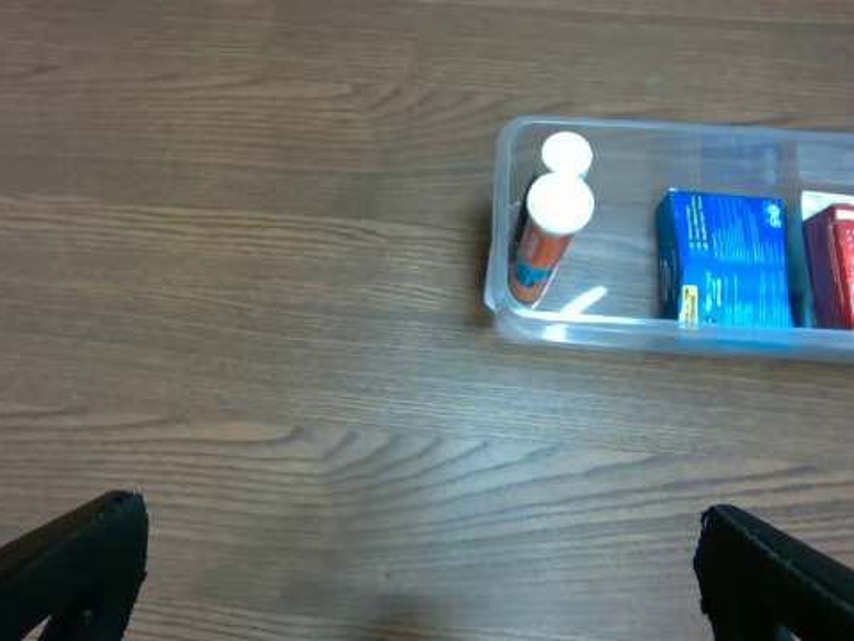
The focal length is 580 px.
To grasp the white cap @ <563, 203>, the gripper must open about 0.03 m.
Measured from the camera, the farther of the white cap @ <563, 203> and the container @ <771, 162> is the container.
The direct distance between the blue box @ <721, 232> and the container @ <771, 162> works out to 0.05 m.
